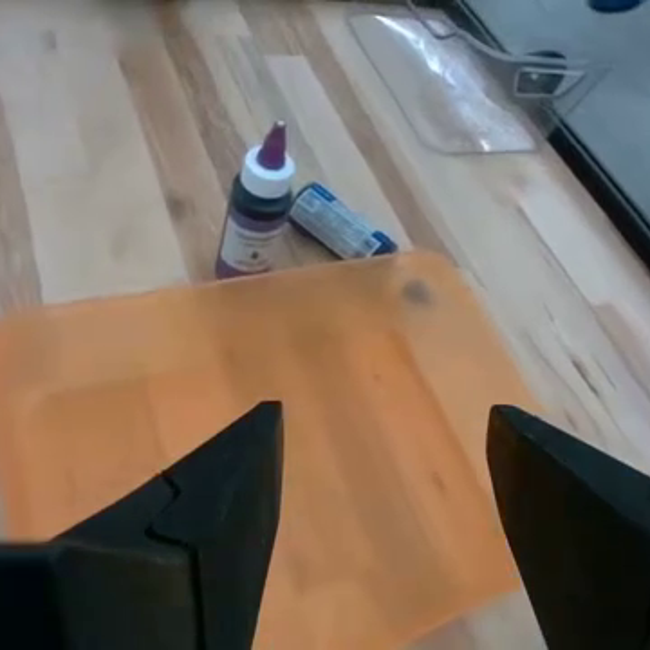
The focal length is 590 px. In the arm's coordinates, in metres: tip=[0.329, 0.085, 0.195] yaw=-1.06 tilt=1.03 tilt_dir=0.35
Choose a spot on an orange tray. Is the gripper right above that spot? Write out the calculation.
Orange tray: at (336, 443)
Where the gripper would land: (236, 630)
Gap right in the picture: about 0.048 m
Gap up in the picture: about 0.102 m
Picture right, in the arm's axes = (cos(yaw), sin(yaw)) = (cos(-1.06), sin(-1.06)) = (0.489, -0.872)
Picture up, in the arm's axes = (-sin(yaw), cos(yaw)) = (0.872, 0.489)
Move = gap right * picture right + gap up * picture up = 0.048 * (0.489, -0.872) + 0.102 * (0.872, 0.489) = (0.112, 0.008) m
Goal = tip + move = (0.329, 0.085) + (0.112, 0.008) = (0.441, 0.093) m
Distance to move = sqrt(0.112^2 + 0.008^2) = 0.112 m
Lined up (within 0.02 m)? 0.112 >= 0.02, so no
